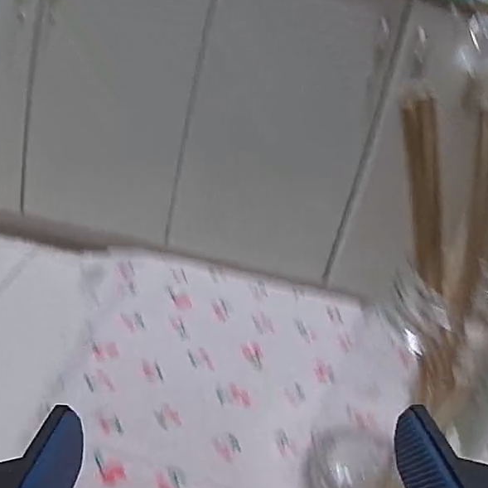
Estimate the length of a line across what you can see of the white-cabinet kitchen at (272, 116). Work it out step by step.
True size ≈ 36.6 cm
Edges: (195, 98), (367, 140)
Apparent size = sqrt((367 - 195)^2 + (140 - 98)^2) = 177 px
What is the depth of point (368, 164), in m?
1.03
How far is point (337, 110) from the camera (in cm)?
98.7
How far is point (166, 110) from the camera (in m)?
1.03
